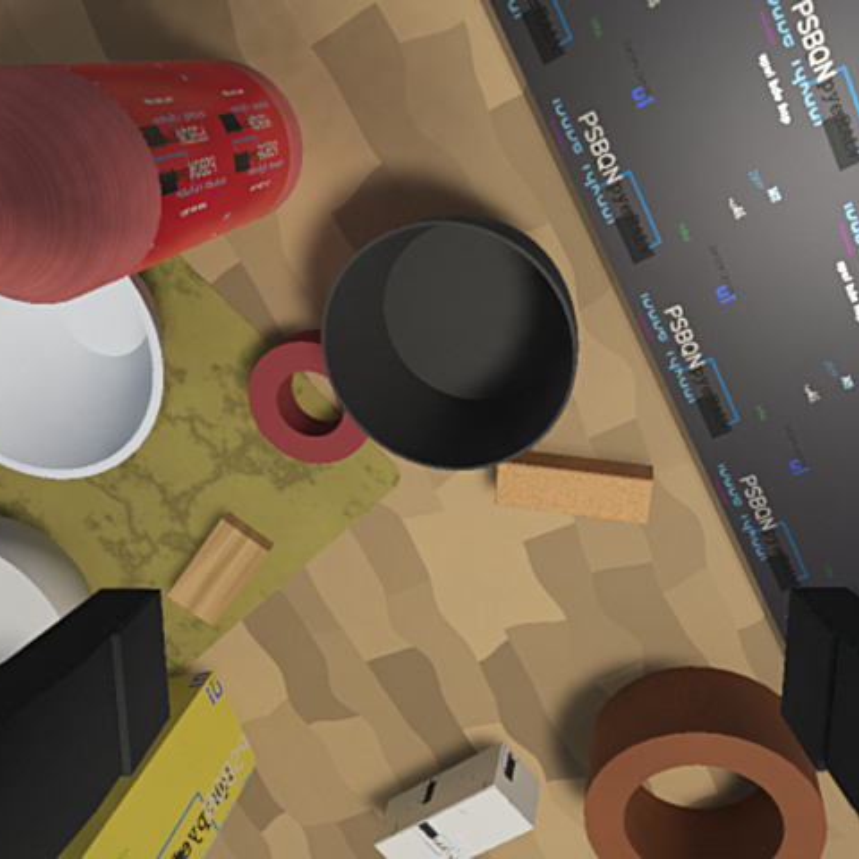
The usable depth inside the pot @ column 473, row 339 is 5.6 centimeters.
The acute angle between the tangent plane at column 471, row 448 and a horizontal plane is 84°.
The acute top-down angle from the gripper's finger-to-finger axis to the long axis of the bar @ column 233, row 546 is 54°.
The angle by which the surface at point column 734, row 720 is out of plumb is 0°.
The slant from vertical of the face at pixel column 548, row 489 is 90°.
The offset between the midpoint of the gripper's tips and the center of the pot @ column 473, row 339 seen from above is 5.7 centimeters.
